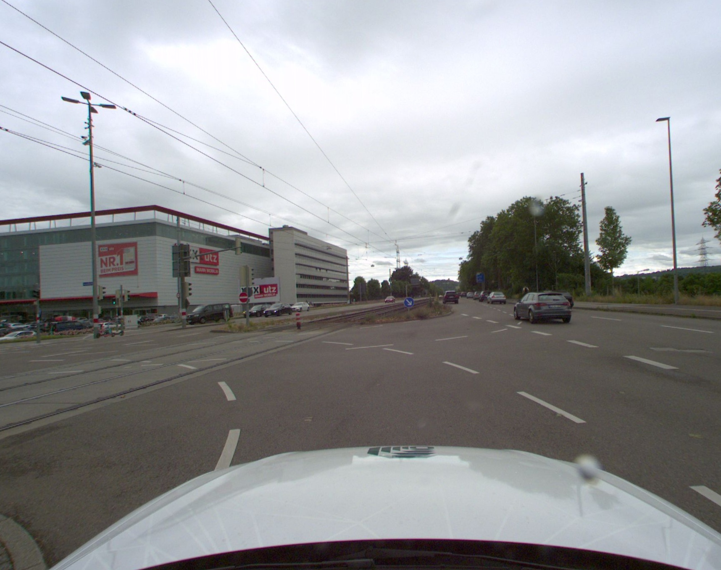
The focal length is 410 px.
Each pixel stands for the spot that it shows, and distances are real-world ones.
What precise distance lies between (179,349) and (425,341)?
813 cm

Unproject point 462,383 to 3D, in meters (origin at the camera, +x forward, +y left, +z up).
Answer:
(6.55, -1.69, -1.61)

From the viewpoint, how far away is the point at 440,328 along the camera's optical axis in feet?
56.1

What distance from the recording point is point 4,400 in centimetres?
722

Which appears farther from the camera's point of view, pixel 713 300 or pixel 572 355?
pixel 713 300

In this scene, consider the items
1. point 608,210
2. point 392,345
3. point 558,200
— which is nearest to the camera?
point 392,345

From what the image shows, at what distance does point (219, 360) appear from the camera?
35.1 feet

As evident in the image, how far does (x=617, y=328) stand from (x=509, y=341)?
552 cm

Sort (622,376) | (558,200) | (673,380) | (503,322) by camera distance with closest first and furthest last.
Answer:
(673,380) → (622,376) → (503,322) → (558,200)

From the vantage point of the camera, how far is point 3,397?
7544 millimetres

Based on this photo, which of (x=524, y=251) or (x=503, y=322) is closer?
(x=503, y=322)

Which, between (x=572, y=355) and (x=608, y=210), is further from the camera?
(x=608, y=210)

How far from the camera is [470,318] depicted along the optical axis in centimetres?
2171

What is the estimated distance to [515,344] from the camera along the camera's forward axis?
36.0 ft

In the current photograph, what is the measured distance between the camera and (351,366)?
8.66 metres

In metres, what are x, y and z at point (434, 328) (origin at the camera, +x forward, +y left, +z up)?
(17.07, -3.20, -1.83)

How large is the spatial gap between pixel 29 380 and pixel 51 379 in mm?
546

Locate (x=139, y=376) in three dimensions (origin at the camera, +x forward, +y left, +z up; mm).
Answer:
(8832, 4520, -1880)

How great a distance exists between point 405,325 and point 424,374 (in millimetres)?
11745

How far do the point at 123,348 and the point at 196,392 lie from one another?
10.9m

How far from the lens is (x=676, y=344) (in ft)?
31.7

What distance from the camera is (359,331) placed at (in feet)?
56.2

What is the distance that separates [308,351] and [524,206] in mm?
50020
